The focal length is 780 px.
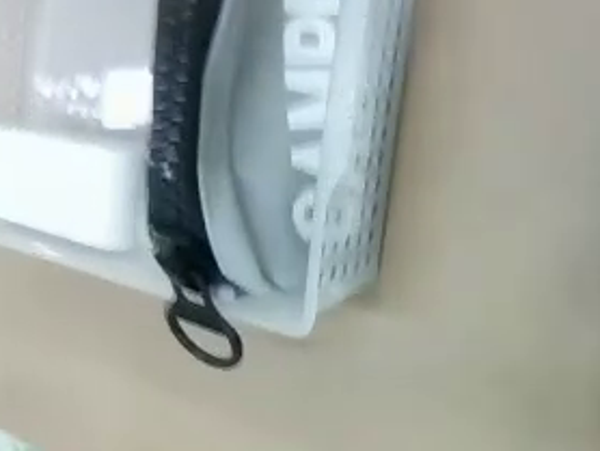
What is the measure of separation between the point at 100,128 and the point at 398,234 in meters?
0.203

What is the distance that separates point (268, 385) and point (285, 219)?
0.126 m

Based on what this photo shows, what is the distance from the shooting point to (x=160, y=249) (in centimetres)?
30.6

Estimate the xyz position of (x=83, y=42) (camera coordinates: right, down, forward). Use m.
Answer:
(-0.136, -0.114, 0.467)

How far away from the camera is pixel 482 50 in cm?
33.4

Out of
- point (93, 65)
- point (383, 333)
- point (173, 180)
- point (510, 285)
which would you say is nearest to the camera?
point (173, 180)

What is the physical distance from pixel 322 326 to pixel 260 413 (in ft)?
0.219

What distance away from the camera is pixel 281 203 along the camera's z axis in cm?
31.9

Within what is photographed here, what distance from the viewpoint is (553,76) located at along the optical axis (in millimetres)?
317

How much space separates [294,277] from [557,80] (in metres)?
0.138

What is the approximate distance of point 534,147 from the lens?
12.73 inches

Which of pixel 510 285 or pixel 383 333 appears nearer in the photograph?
pixel 510 285

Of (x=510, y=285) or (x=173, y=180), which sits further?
(x=510, y=285)

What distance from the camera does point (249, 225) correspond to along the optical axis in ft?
1.025

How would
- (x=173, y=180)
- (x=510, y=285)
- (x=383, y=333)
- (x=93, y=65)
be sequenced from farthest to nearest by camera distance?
1. (x=93, y=65)
2. (x=383, y=333)
3. (x=510, y=285)
4. (x=173, y=180)

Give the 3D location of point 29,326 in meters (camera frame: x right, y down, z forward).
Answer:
(-0.189, 0.066, 0.517)

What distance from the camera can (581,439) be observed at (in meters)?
0.322

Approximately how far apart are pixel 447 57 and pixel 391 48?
0.086ft

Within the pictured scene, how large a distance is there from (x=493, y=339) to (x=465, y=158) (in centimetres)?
8.2

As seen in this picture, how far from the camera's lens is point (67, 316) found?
49.3 cm

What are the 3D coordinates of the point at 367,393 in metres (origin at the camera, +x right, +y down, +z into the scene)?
(0.033, 0.083, 0.378)

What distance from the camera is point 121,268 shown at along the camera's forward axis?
36.3 centimetres

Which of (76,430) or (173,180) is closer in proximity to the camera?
(173,180)
